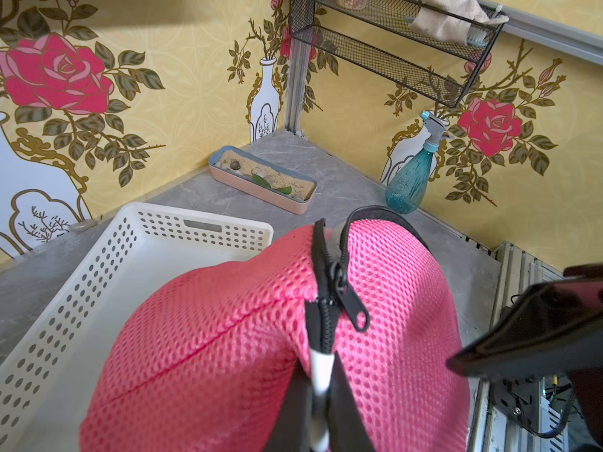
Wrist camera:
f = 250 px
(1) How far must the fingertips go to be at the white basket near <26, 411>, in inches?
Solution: 17 inches
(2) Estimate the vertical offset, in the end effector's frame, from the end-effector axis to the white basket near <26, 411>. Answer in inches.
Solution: Down: 9 inches
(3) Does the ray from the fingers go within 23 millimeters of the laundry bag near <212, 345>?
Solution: Nope
